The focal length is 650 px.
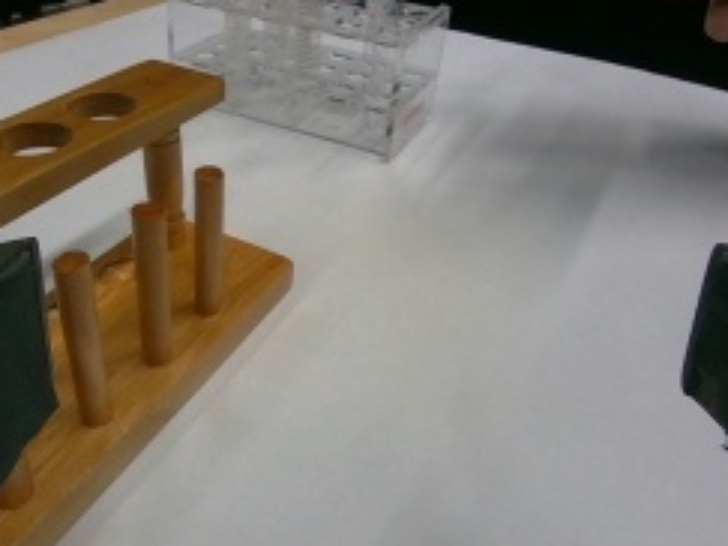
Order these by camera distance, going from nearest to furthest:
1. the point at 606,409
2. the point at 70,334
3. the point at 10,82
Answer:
the point at 70,334, the point at 606,409, the point at 10,82

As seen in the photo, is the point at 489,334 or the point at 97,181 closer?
the point at 489,334

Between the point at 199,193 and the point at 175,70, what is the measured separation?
0.199 ft

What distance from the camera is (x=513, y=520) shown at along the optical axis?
0.201 meters

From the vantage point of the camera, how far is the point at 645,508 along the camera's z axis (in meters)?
0.211

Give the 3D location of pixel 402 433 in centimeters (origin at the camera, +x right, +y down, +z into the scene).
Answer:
(1.2, 5.3, 22.1)

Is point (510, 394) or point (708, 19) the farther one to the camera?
point (708, 19)

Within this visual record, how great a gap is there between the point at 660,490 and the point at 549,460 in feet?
0.112

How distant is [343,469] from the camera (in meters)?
0.206

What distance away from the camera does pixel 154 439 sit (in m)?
0.205

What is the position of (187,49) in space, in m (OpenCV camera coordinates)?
(-0.112, -0.141, 0.396)

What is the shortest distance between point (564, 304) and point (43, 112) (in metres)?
0.218

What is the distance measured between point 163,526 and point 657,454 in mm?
161

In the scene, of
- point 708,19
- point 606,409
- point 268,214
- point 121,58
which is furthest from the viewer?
point 121,58

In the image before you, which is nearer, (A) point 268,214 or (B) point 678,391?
(B) point 678,391

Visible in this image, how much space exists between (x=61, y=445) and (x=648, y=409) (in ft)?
0.650

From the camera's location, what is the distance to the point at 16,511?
0.536ft

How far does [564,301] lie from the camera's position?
29.0 cm

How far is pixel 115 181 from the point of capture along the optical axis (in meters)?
0.328

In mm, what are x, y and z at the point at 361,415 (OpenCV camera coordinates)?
(-2, 48, 225)

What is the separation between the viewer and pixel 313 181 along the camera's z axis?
1.146ft

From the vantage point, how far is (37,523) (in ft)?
0.536

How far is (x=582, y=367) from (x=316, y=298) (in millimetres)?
107
